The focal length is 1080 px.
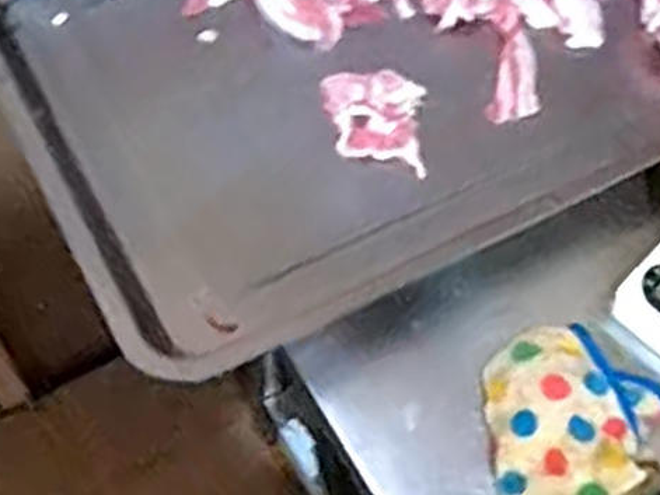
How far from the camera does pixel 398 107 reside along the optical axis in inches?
26.13

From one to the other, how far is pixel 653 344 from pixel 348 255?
182mm

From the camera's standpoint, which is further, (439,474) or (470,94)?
(470,94)

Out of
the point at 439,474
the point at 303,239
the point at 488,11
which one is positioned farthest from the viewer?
the point at 488,11

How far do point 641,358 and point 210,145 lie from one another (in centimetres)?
28.3

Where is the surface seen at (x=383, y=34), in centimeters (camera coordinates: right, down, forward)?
(3.5, -13.9, 70.1)

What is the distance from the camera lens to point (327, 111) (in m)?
0.66

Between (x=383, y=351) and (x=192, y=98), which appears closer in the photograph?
(x=383, y=351)

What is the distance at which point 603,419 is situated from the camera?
1.807 ft

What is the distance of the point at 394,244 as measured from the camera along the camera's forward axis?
0.62m

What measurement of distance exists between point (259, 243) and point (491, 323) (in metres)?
0.14

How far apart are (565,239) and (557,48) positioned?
0.507 ft

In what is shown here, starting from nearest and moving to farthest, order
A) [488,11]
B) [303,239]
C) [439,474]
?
[439,474]
[303,239]
[488,11]

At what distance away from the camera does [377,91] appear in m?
0.67

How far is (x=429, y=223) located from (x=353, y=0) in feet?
0.56

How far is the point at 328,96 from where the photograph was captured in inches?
26.26

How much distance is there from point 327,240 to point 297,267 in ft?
0.08

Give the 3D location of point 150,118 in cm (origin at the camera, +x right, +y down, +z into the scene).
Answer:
(-11.0, -8.0, 67.3)

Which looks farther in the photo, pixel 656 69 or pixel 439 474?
pixel 656 69

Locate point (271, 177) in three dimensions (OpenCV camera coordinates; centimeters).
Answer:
(-3.5, -4.2, 65.0)

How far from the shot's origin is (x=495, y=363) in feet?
1.91

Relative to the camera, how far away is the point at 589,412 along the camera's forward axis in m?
0.55

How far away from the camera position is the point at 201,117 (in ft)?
2.20
